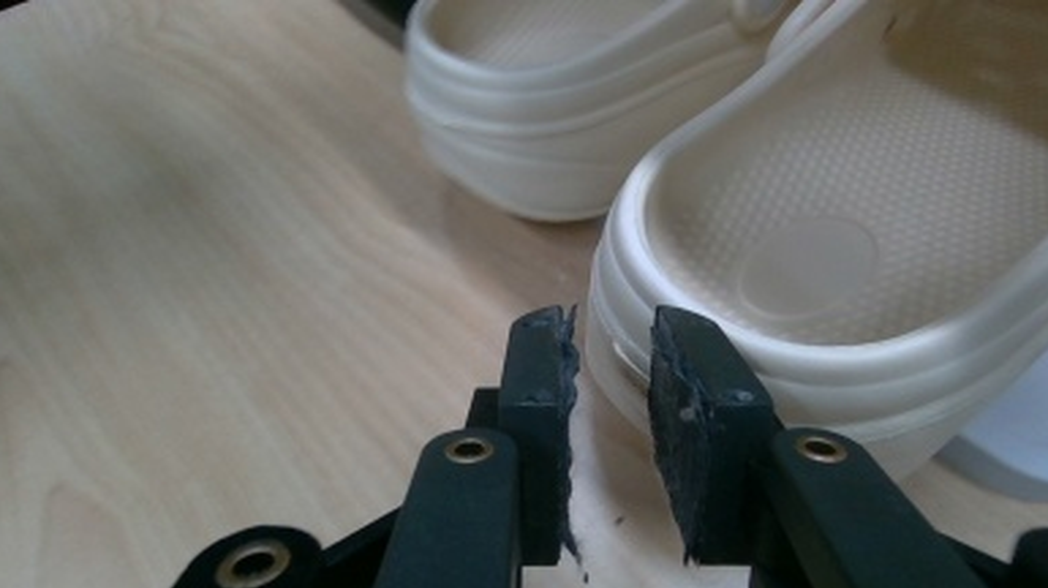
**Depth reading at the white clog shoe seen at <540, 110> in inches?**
Around 6.1 inches.

